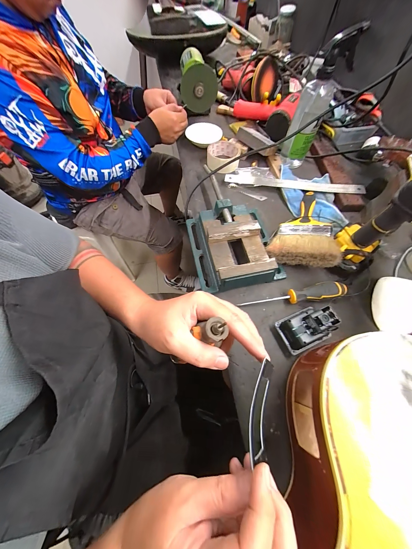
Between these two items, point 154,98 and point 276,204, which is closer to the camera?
point 276,204

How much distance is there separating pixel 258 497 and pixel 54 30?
0.943 meters

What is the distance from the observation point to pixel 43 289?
0.227 meters

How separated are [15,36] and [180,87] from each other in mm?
422

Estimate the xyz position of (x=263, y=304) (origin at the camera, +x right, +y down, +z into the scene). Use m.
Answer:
(0.104, 0.055, 0.353)

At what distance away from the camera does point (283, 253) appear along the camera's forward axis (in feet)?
1.184

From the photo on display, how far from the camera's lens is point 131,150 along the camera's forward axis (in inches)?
21.61

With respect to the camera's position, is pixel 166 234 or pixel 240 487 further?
pixel 166 234

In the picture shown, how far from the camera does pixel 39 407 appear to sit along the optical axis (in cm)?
18.4

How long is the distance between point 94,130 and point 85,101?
0.069 m

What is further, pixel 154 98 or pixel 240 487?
pixel 154 98

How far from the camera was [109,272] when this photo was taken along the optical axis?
1.093 ft

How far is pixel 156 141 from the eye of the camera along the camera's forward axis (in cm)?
60.8

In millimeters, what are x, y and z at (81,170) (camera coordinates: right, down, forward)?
(-323, -270, 510)

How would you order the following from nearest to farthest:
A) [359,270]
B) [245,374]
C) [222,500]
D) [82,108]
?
[222,500] < [245,374] < [359,270] < [82,108]

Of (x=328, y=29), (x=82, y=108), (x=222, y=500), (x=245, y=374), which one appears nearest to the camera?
(x=222, y=500)

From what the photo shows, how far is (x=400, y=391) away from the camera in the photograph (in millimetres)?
197

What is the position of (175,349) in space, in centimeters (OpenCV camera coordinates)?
(-3.2, 8.0, 20.9)

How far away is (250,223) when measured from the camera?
37.7cm

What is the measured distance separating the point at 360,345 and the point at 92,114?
2.639ft

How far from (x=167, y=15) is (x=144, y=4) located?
14.1 cm

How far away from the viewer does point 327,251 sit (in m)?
0.330

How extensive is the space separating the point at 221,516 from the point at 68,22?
3.468 feet
